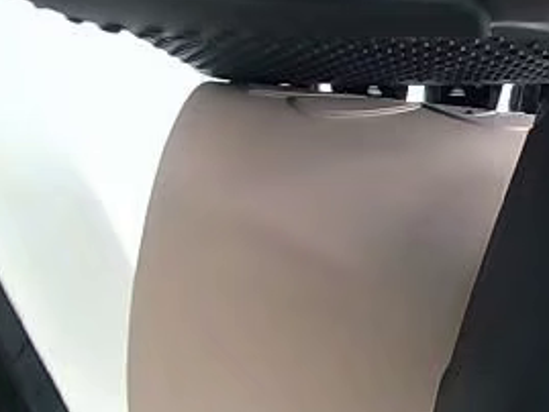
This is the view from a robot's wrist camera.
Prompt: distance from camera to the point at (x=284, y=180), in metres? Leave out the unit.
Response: 0.095

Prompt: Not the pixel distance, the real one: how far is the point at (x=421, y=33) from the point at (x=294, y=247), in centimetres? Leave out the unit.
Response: 4.1

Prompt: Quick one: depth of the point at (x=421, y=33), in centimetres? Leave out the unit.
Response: 6.2

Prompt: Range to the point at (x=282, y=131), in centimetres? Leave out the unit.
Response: 9.9

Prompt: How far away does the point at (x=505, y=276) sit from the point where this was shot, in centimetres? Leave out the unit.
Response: 6.9

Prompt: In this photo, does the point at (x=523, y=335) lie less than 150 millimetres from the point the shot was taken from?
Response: yes

